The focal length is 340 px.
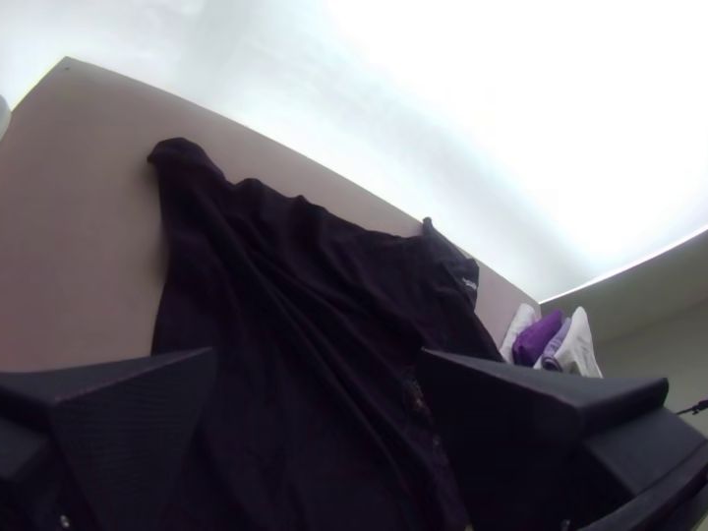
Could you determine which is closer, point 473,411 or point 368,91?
point 473,411

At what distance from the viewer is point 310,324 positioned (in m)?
0.38

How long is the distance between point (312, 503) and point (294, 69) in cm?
60.9

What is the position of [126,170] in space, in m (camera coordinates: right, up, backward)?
(-0.250, 0.109, -0.306)

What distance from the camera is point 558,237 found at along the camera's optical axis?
859mm

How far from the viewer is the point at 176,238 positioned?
31.4cm

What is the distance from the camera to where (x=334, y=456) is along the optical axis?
1.107 ft

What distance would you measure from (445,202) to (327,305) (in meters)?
0.48

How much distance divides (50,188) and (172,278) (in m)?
0.17

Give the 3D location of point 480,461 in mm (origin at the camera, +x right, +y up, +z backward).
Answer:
(34, -49, -72)

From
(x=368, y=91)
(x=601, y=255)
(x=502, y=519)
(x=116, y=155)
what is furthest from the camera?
(x=601, y=255)

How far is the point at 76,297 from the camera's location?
23.2cm

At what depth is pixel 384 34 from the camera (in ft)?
1.43

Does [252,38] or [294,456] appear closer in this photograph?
[294,456]

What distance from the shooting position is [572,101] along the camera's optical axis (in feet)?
1.66

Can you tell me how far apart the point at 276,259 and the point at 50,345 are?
0.26 meters

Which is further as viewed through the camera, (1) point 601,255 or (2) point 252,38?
(1) point 601,255

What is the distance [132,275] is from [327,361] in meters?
0.23

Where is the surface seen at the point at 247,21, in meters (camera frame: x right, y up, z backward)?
(-0.148, 0.373, -0.398)

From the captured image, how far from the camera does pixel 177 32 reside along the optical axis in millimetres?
390

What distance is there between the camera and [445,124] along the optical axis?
58.3 centimetres

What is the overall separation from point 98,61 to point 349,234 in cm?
54.9

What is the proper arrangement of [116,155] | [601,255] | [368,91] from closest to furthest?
[116,155] < [368,91] < [601,255]
